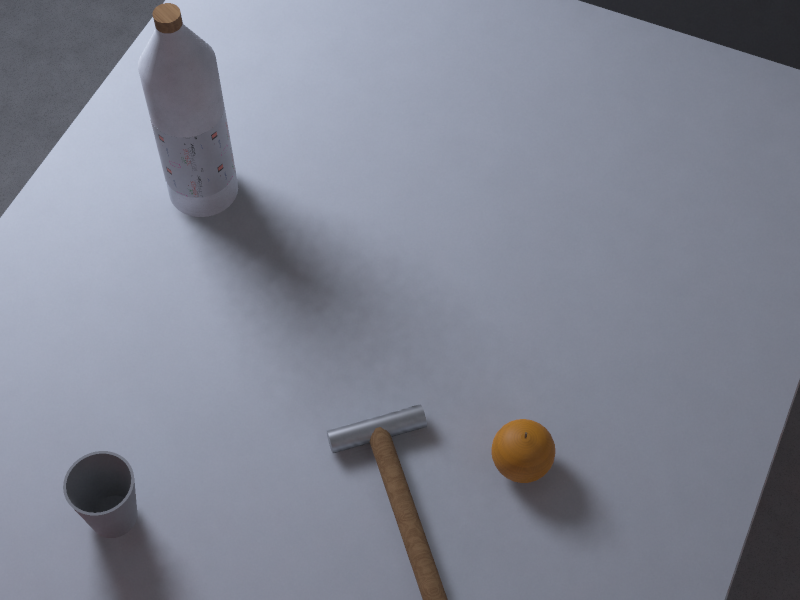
Nearer to camera: the surface at 616,78, or the cup at 102,492?
Answer:
cup at 102,492
what depth is the hammer at 396,485 at
(in meters) A rough figure will do. Number only.
Answer:
1.5
What distance separates the bottle at 188,116 from the camera (meters)? A rough figure will do. Number only.
Answer:
1.5
Do you think the surface at 12,547 or the surface at 22,199 is closer to the camera?
Answer:
surface at 12,547
depth of the surface at 675,355
(in meters) A rough figure will do. Number only.
Answer:
1.6
